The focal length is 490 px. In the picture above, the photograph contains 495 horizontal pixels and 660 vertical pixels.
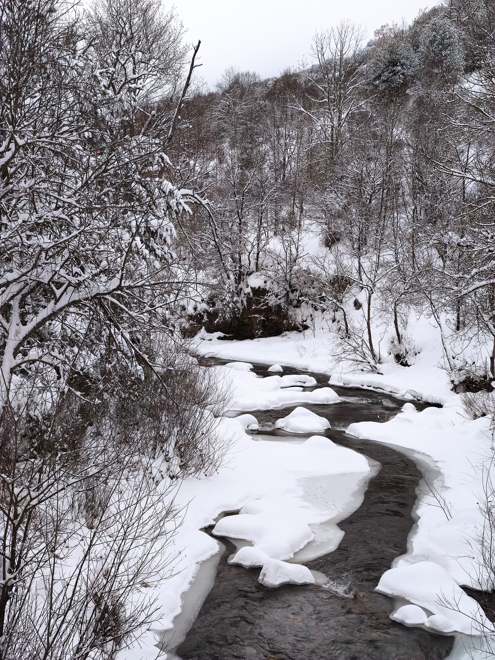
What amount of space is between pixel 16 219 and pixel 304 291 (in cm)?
2243

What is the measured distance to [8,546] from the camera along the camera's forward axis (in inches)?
123

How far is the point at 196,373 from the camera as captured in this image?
11.9 m

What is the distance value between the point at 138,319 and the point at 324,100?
31.1 meters

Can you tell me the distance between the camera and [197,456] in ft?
29.8

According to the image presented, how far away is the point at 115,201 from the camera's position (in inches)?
286

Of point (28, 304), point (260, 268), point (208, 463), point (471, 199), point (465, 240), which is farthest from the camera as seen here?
point (260, 268)

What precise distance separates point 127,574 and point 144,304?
393 centimetres

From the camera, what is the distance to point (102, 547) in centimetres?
604

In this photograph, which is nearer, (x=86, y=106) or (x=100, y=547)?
(x=100, y=547)

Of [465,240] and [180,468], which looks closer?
[180,468]

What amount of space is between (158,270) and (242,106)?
40.1 metres

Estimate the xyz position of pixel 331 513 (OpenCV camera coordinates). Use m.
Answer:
(1.42, 3.09, 8.31)

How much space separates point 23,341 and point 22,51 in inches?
135

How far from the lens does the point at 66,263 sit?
6656 mm

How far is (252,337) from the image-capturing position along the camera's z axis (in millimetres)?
28875

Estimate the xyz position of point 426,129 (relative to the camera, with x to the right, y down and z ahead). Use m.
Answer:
(9.07, -10.20, 25.00)

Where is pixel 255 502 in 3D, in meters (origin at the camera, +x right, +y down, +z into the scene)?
(0.14, 2.93, 8.39)

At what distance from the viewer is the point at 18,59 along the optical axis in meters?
5.73

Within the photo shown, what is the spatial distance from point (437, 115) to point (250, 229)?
38.7ft

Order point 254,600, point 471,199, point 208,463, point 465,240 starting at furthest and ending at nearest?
point 471,199
point 465,240
point 208,463
point 254,600

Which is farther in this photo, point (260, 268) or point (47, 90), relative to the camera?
point (260, 268)

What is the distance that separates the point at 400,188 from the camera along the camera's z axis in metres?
28.1
